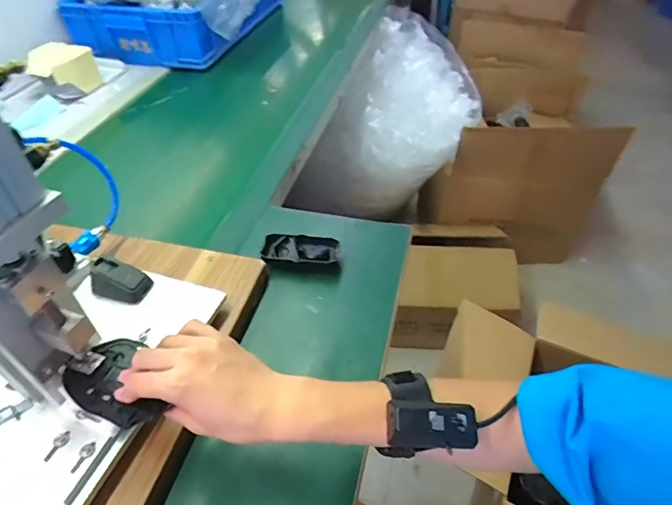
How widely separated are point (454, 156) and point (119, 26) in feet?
3.220

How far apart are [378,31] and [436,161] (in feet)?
1.534

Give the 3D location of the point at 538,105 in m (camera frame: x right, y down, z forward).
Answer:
(0.934, -0.676, 2.062)

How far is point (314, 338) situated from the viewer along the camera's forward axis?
0.569m

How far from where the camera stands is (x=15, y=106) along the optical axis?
989 mm

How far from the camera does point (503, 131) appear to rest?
1.320 metres

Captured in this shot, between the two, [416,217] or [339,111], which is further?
[416,217]

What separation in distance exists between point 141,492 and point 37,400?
143mm

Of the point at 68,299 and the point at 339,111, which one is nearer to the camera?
the point at 68,299

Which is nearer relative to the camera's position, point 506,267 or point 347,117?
point 347,117

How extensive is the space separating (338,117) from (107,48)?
635 millimetres

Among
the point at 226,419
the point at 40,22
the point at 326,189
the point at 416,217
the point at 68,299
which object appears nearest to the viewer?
the point at 226,419

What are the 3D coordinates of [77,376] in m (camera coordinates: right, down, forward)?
(-0.241, 0.116, 0.419)

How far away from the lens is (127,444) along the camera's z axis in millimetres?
425

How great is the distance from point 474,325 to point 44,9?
1293 millimetres

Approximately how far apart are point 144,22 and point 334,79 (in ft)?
1.578

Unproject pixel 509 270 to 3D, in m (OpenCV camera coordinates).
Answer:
(0.584, 0.060, 1.512)

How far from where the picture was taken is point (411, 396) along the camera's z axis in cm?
38.6

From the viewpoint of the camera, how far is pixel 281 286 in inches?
24.64

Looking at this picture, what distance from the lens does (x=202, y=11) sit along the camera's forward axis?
3.632ft

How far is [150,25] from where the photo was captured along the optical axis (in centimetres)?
109.8

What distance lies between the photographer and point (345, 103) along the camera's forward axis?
1.211m

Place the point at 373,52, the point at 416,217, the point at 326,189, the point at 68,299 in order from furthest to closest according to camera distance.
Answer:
the point at 416,217 → the point at 326,189 → the point at 373,52 → the point at 68,299
